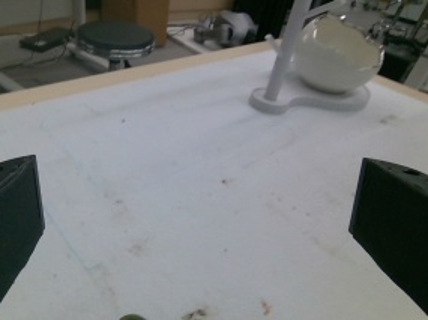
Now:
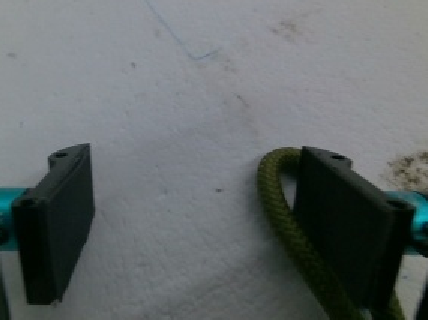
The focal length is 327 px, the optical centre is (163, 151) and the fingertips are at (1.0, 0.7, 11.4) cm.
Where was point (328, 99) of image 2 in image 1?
[154, 286]
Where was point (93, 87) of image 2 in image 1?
[32, 290]
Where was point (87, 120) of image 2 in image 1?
[28, 310]
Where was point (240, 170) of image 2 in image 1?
out of view
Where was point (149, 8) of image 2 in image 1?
[65, 242]
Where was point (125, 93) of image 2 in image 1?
[50, 293]
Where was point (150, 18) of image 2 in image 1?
[65, 248]
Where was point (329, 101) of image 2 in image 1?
[155, 286]
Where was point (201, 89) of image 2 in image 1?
[90, 286]
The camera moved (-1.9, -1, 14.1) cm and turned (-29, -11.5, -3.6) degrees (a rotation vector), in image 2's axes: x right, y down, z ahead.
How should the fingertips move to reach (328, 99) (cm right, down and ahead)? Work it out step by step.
Match in image 1: (154, 286)
Lens distortion: small
Corrected for the turn = (154, 286) rotated by (29, 11.5, 3.6) degrees = (217, 115)
Parallax in x = 217 - 328 = -111 px
Pixels from centre = 217 - 163 = 54 px
Depth = (focal length * move right - pixels from centre * move ahead) / parallax = (327 * (-1.9) - 54 * 14.1) / (-111) = (-621.3 - 761.4) / (-111) = -1382.7 / (-111) = 12.5 cm
Right of the camera = (x - centre x) * depth / focal length = (328 - 163) * 12.5 / 327 = 6.3 cm
Down from the camera = (y - centre y) * depth / focal length = (99 - 151) * 12.5 / 327 = -2.0 cm
From the fingertips = (right, down, depth) - fingertips = (6.3, -2.0, 12.5) - (1.0, 0.7, 11.4) = (5.3, -2.7, 1.1) cm
Between the fingers? no
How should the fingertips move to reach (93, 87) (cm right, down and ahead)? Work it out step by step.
Match in image 1: (32, 290)
Lens distortion: small
Corrected for the turn = (32, 290) rotated by (29, 11.5, 3.6) degrees = (108, 108)
Parallax in y = 108 - 87 = 21 px
Pixels from centre = 108 - 151 = -43 px
Depth = (focal length * move down - pixels from centre * move ahead) / parallax = (327 * (-1) - (-43) * 14.1) / 21 = (-327 - (-606.3)) / 21 = 279.3 / 21 = 13.3 cm
Right of the camera = (x - centre x) * depth / focal length = (93 - 163) * 13.3 / 327 = -2.8 cm
Down from the camera = (y - centre y) * depth / focal length = (87 - 151) * 13.3 / 327 = -2.6 cm
From the fingertips = (right, down, depth) - fingertips = (-2.8, -2.6, 13.3) - (1.0, 0.7, 11.4) = (-3.8, -3.3, 1.9) cm
Between the fingers? no
